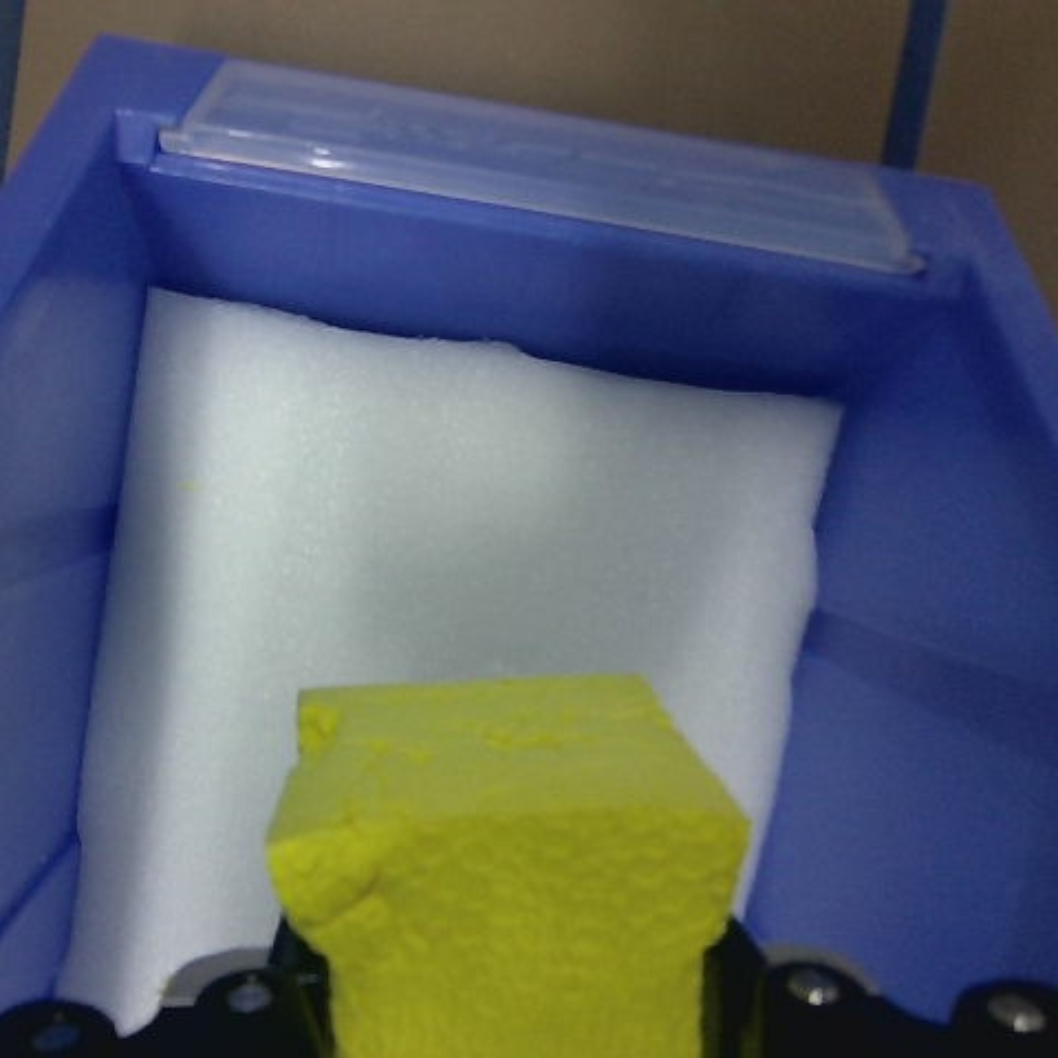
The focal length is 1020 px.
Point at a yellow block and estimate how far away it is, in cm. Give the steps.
Position in the image: (505, 858)
Endpoints: (270, 867), (737, 867)
Size in pixels = 737 - 270 = 467 px
Physical size ≈ 5.5 cm
Distance = focal length · physical size / size in pixels = 1020 · 5.5 / 467 = 12.0 cm
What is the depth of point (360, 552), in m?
0.251
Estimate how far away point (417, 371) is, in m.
0.248
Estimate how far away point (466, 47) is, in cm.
26.6
